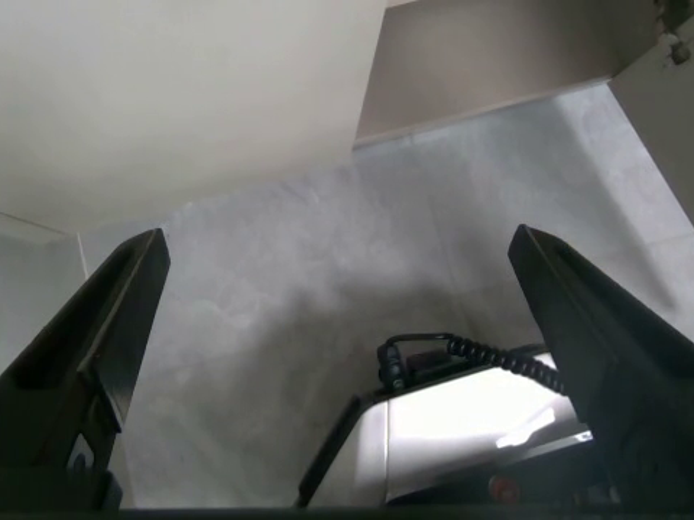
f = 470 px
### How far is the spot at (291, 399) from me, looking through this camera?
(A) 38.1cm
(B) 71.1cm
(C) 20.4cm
B

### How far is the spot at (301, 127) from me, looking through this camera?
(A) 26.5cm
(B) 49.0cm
B

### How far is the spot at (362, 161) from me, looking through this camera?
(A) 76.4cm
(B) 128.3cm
A

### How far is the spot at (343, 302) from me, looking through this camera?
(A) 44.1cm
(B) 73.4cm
B

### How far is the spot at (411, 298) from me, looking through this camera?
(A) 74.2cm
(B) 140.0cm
A

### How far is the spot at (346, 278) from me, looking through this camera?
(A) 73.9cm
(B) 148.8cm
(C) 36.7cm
A

